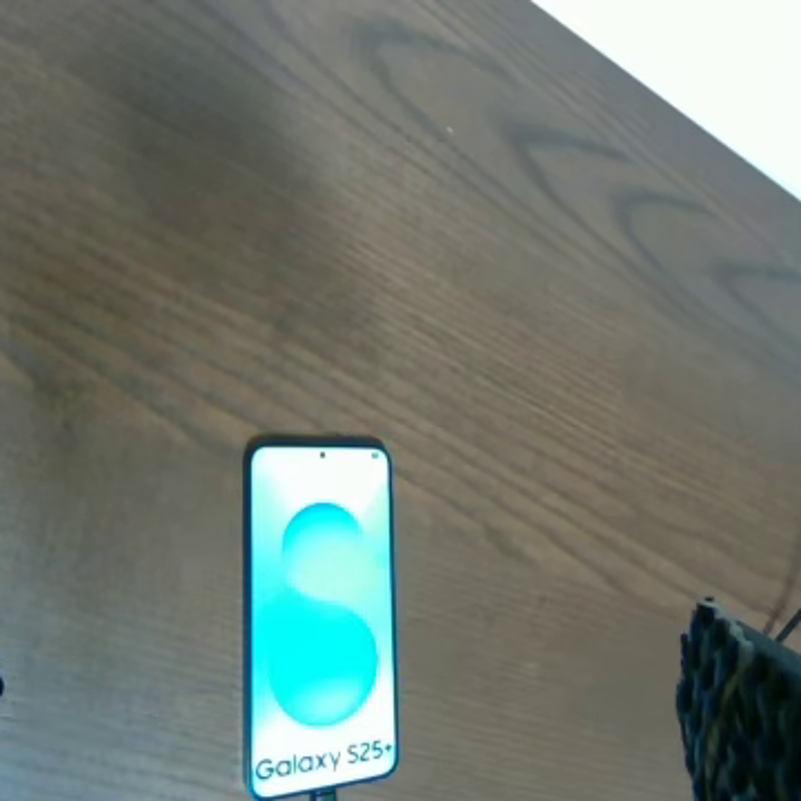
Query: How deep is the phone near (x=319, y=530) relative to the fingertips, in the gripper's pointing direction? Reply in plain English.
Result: Depth-wise, along the approach, the phone near (x=319, y=530) lies in front of the fingers by 8.3 in.
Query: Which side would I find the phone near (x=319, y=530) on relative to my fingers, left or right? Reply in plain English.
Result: The phone near (x=319, y=530) lies to the gripper's left.
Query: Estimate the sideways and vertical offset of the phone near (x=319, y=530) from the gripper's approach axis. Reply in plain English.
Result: In the gripper's frame, pointing the fingers straight at the phone near (x=319, y=530) calls for a shift of 0.4 in to the left and 5.2 in down.
